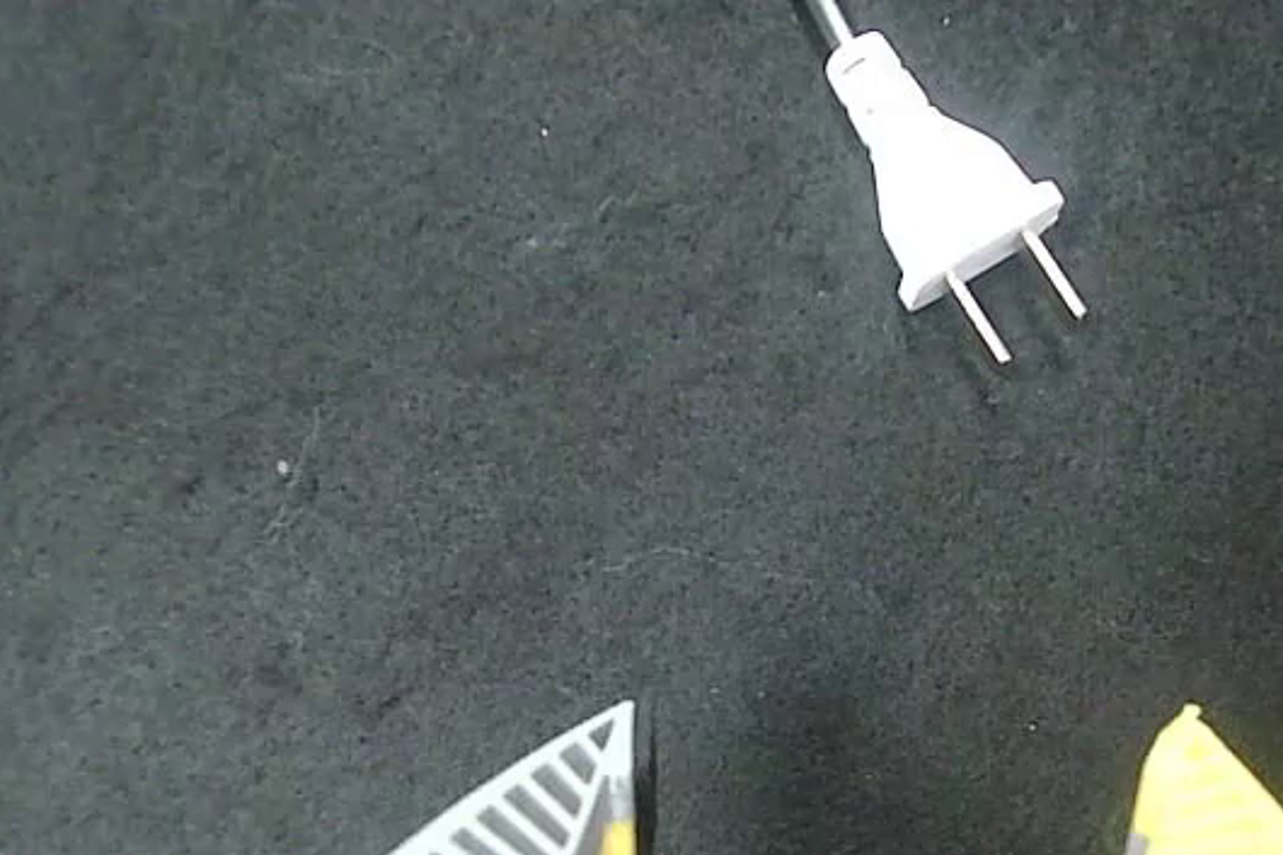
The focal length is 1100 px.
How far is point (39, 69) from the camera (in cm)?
16.4
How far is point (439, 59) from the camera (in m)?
0.165
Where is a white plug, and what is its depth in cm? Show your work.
Location: (962, 207)
Endpoints: (878, 216), (1021, 169)
Apparent span = sqrt((1021 - 878)^2 + (216 - 169)^2) = 151 px
Real span: about 2.0 cm
Depth = focal length * real span / apparent span = 1100 * 2.0 / 151 = 14.6 cm
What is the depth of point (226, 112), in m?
0.164
